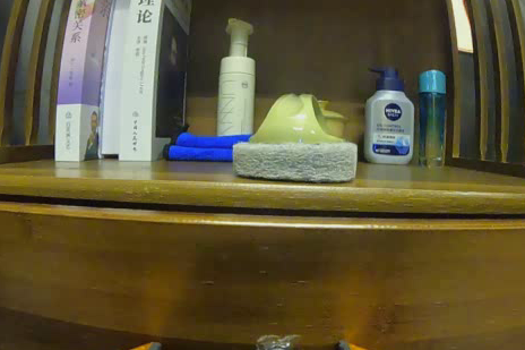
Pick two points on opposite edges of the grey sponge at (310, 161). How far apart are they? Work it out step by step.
True size ≈ 6.9 cm
Edges: (233, 161), (356, 161)
Apparent size = 356 - 233 = 123 px
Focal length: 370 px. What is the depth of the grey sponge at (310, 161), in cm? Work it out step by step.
Distance = focal length · true size / apparent size = 370 · 6.9 / 123 = 20.8 cm
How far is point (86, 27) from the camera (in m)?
0.302
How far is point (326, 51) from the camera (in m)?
0.504
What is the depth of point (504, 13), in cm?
33.8
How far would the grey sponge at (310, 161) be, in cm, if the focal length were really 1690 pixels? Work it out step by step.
Distance = focal length · true size / apparent size = 1690 · 6.9 / 123 = 94.8 cm
